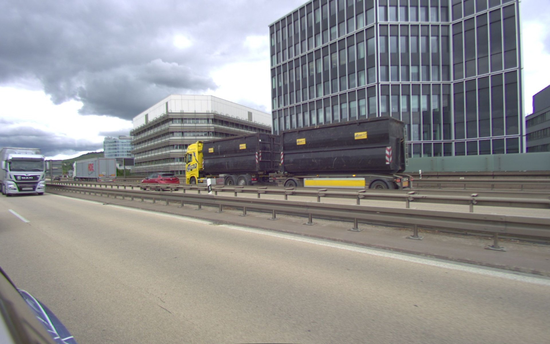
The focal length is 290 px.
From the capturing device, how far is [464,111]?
4083 centimetres

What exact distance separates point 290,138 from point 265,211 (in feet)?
32.5

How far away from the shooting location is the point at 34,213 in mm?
12589

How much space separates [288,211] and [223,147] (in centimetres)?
1428

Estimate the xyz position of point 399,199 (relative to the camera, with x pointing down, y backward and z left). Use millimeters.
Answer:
(745, -7668, -3461)

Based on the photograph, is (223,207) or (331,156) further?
(331,156)

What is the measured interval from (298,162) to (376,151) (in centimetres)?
676

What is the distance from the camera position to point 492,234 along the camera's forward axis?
5.61m

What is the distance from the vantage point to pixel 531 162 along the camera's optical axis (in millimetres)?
16170

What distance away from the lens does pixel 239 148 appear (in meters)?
20.0

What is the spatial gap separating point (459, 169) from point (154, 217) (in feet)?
60.2

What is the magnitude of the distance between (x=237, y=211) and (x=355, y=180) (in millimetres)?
6698

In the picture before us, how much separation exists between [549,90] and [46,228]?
310ft

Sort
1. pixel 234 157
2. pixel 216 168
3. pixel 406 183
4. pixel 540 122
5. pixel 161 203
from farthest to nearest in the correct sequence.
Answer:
1. pixel 540 122
2. pixel 216 168
3. pixel 234 157
4. pixel 161 203
5. pixel 406 183

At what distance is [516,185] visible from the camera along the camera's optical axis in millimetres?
16635

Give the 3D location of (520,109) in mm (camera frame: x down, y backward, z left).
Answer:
(-7665, -36445, -31849)

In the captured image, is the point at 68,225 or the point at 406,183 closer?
the point at 68,225

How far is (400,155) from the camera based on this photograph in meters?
12.8

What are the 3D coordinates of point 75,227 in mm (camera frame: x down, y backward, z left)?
(1666, -8754, 5982)

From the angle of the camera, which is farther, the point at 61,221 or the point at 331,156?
the point at 331,156

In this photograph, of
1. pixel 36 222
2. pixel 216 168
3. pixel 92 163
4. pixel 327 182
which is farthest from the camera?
pixel 92 163

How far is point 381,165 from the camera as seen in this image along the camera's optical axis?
13578 millimetres

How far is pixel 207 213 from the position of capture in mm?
10538
